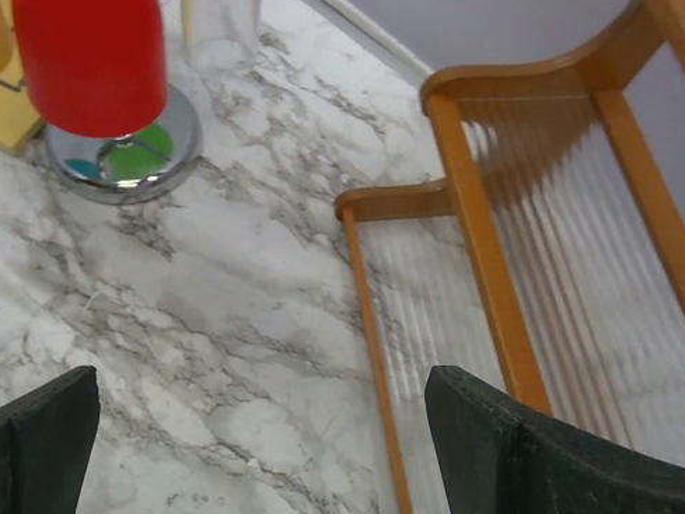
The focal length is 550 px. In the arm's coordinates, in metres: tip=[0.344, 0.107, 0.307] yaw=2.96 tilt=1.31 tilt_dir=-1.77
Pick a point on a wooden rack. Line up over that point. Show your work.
Wooden rack: pixel (482, 235)
Where the gripper would land: (246, 496)
Error right in the picture ≈ 0.136 m
Error up in the picture ≈ 0.133 m
Picture right, in the arm's axes = (cos(yaw), sin(yaw)) = (cos(2.96), sin(2.96)) = (-0.984, 0.181)
Picture up, in the arm's axes = (-sin(yaw), cos(yaw)) = (-0.181, -0.984)
Move = error right × picture right + error up × picture up = 0.136 × (-0.984, 0.181) + 0.133 × (-0.181, -0.984) = (-0.158, -0.106) m
Goal = tip + move = (0.344, 0.107) + (-0.158, -0.106) = (0.186, 0.001) m
Distance to move = √((-0.158)² + (-0.106)²) = 0.190 m
Lined up before moving (within 0.02 m)? 0.190 ≥ 0.02, so no
